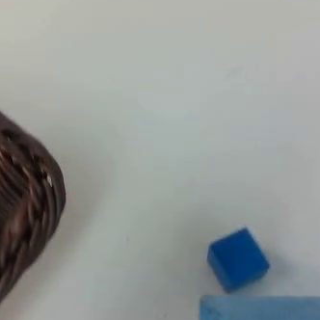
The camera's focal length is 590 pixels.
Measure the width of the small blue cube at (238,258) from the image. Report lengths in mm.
About 35mm across.
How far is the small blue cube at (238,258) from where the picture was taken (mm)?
It's 376mm away.
